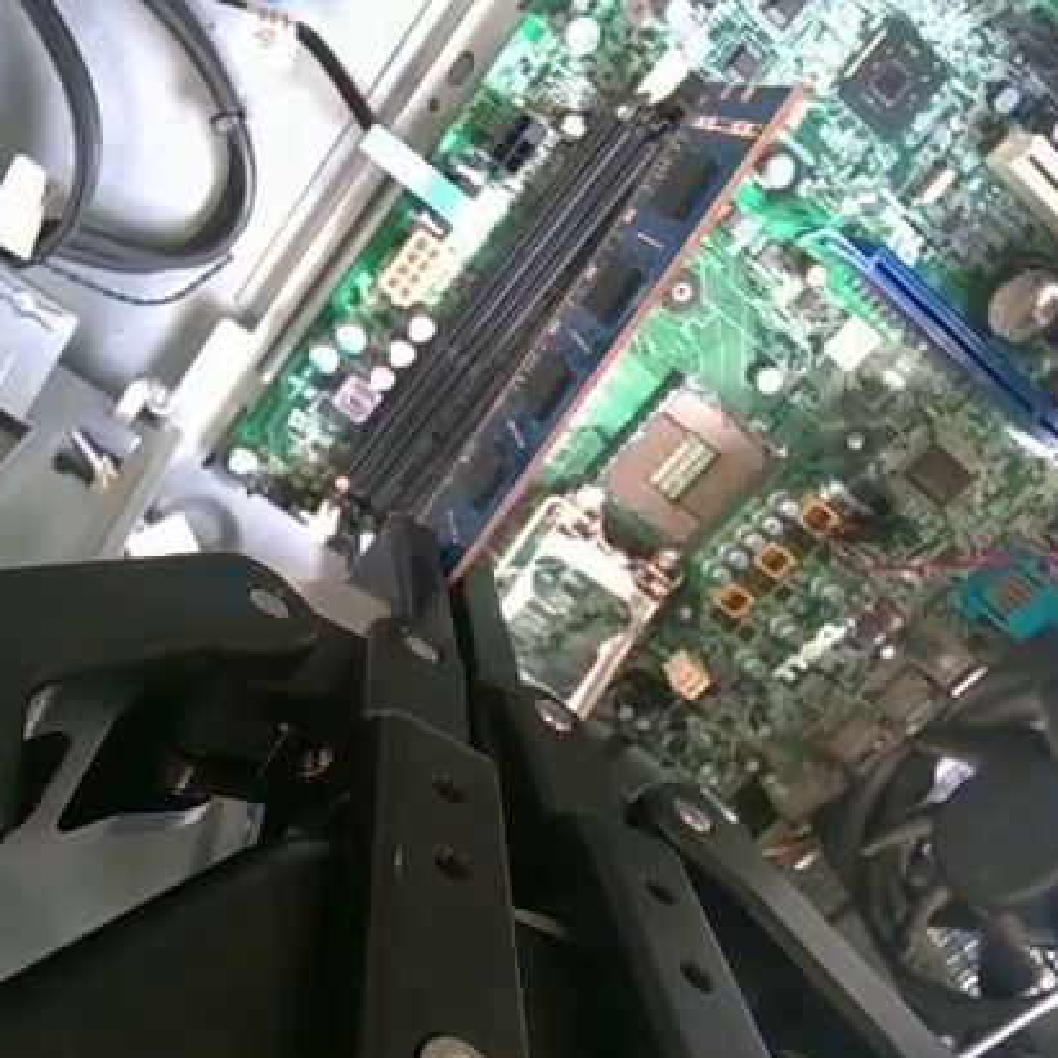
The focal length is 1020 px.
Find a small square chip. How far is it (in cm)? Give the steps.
Pixel: (897, 75)
Edge pixels: (862, 51), (926, 108)
Apparent size = √((926 - 862)² + (108 - 51)²) = 86 px
Actual size ≈ 2.3 cm
Distance = focal length · actual size / apparent size = 1020 · 2.3 / 86 = 27.3 cm
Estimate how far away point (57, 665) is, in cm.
8.4
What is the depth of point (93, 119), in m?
0.26
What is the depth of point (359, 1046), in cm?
6.2
